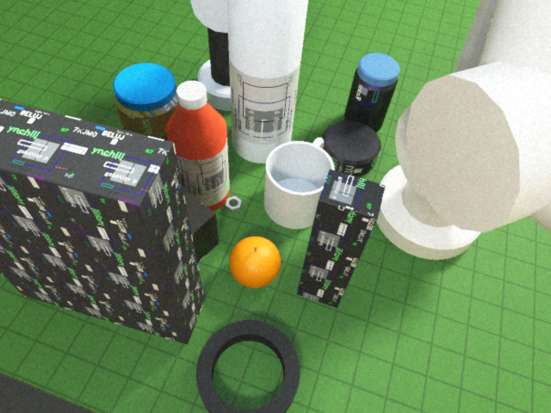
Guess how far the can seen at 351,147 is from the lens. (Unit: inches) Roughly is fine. 25 in
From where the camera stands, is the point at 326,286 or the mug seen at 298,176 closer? The point at 326,286
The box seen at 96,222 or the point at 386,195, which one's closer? The box seen at 96,222
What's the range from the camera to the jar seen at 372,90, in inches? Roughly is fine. 24 in
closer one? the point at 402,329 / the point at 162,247 The point at 162,247
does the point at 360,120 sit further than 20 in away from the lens Yes
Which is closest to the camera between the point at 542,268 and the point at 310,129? The point at 542,268
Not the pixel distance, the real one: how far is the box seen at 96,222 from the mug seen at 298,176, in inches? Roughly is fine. 14 in
